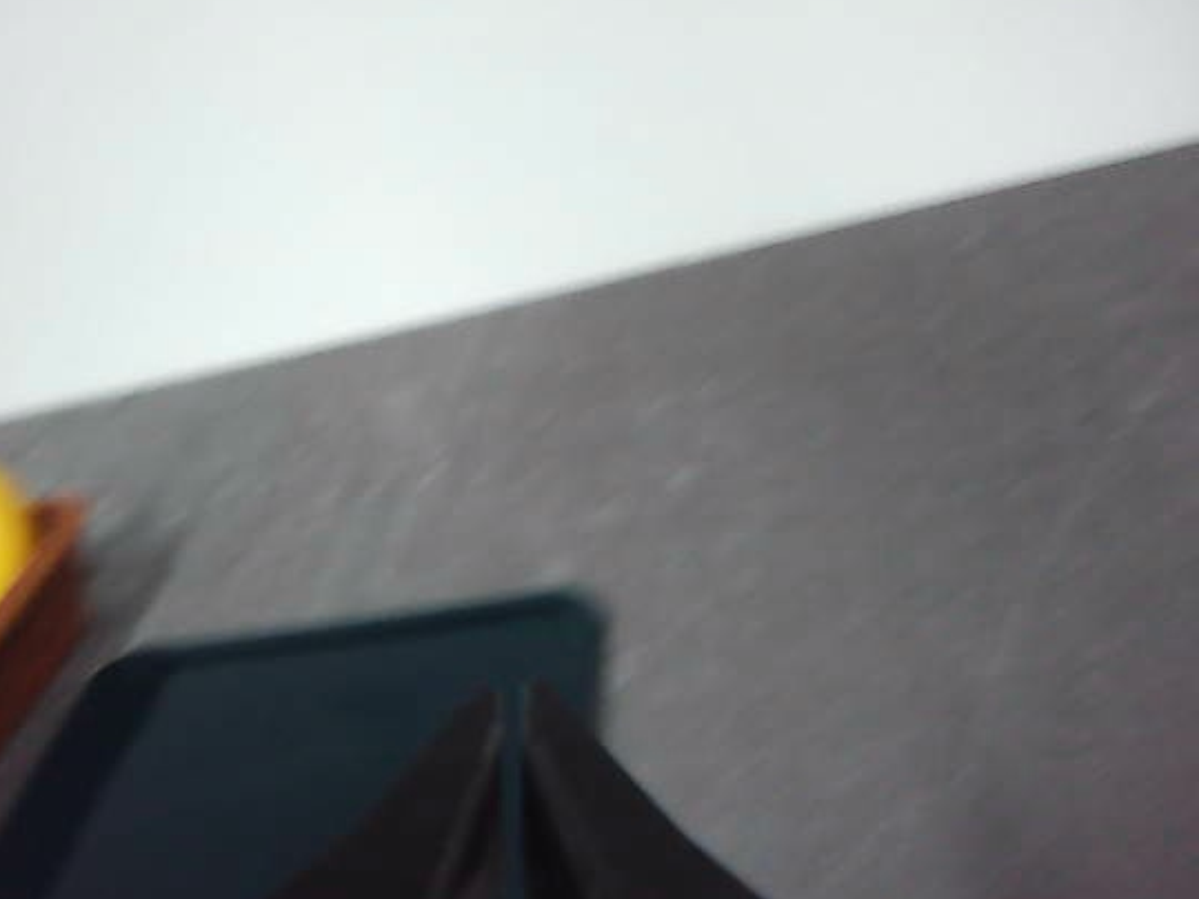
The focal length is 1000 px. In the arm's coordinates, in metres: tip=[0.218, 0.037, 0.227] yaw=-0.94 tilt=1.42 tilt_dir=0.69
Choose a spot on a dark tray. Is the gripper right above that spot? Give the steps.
Dark tray: pixel (314, 760)
Where the gripper would land: below the image
Error right in the image ~ -0.154 m
Error up in the image ~ 0.208 m
Image right, in the arm's axes = (cos(yaw), sin(yaw)) = (cos(-0.94), sin(-0.94)) = (0.590, -0.808)
Image up, in the arm's axes = (-sin(yaw), cos(yaw)) = (0.808, 0.590)
Move = error right * image right + error up * image up = -0.154 * (0.590, -0.808) + 0.208 * (0.808, 0.590) = (0.077, 0.247) m
New position = tip + move = (0.218, 0.037) + (0.077, 0.247) = (0.295, 0.284) m
Length of the move = sqrt(0.077**2 + 0.247**2) = 0.259 m
Lined up (within 0.02 m)? 0.259 >= 0.02, so no
